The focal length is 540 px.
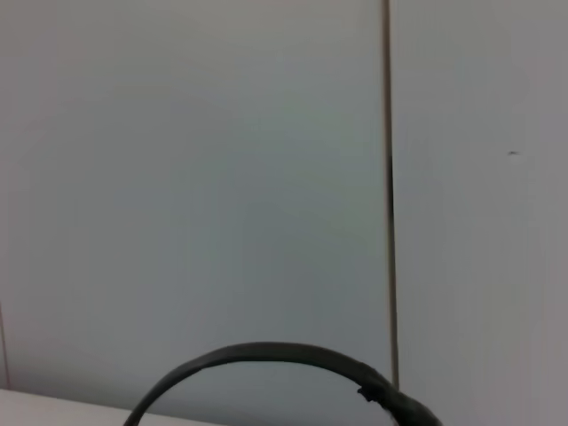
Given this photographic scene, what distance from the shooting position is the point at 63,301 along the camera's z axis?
51.4 cm

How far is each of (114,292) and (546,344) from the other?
1.170 ft

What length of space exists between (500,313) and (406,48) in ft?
0.646

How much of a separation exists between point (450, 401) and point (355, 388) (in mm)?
72

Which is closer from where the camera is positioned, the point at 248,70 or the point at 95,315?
the point at 248,70

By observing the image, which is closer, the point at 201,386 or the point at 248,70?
the point at 248,70

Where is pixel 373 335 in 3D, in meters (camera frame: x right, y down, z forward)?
(0.064, 0.094, 0.414)

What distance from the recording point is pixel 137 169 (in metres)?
0.464

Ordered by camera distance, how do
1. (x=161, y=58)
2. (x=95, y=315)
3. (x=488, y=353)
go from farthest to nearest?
1. (x=95, y=315)
2. (x=161, y=58)
3. (x=488, y=353)

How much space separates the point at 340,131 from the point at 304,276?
0.384ft

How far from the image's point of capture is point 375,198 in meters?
0.398

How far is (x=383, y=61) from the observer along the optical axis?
38.0 centimetres

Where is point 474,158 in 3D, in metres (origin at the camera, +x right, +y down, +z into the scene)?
(0.126, -0.038, 0.370)

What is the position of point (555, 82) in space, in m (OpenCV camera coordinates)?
(0.170, -0.084, 0.347)

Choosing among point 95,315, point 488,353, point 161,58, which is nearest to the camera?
point 488,353

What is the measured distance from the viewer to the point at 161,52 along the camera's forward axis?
1.442ft

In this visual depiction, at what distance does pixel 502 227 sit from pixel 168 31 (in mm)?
296

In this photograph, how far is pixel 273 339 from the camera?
17.49 inches

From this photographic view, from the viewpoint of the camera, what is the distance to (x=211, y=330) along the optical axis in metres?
0.463

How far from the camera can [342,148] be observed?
40.0cm

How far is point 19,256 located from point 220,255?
8.46 inches

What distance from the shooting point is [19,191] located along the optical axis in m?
0.511

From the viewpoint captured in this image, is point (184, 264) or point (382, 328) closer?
point (382, 328)
